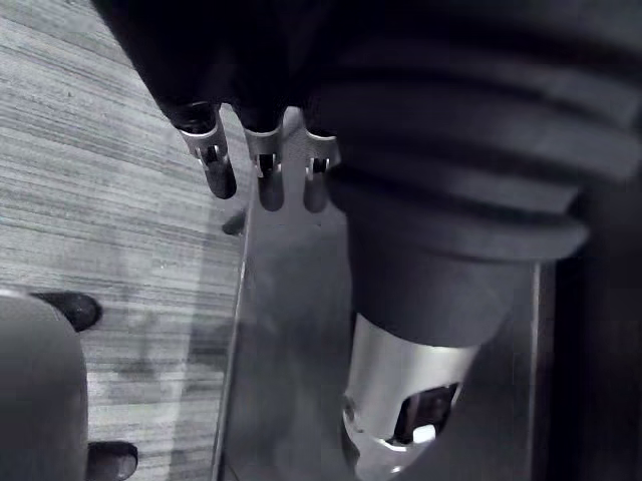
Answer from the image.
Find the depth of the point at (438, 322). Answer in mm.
Looks like 64 mm.

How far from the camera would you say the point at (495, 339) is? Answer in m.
It's about 0.136 m away.

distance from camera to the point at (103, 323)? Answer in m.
0.540 m or so.

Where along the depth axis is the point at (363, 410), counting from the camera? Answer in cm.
Maybe 8.2 cm.

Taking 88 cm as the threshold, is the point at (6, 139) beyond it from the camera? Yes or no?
No.

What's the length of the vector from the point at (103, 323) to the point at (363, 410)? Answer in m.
0.622 m or so.

